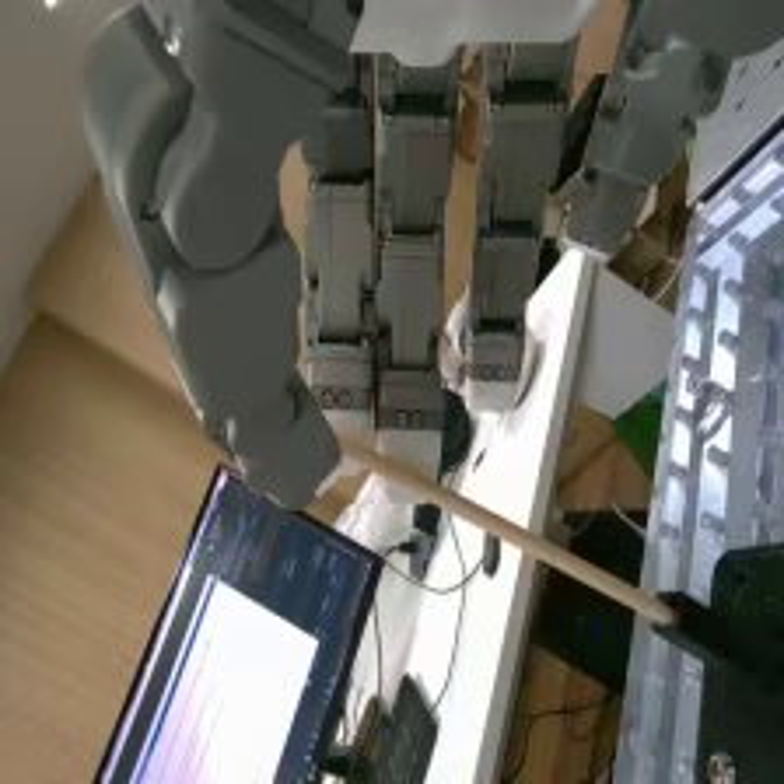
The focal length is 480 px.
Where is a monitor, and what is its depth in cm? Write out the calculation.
Position in the image: (246, 649)
Opposite edges: (154, 623), (340, 695)
Span in the image = √((340 − 154)² + (695 − 623)²) = 199 px
Physical span ≈ 32.6 cm
Distance from the camera = focal length × physical span ÷ span in the image = 480 × 32.6 ÷ 199 = 78.6 cm
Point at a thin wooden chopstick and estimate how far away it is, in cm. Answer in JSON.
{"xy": [523, 540], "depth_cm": 15.2}
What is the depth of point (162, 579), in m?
2.328
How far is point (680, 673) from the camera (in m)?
0.204
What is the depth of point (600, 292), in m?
0.664
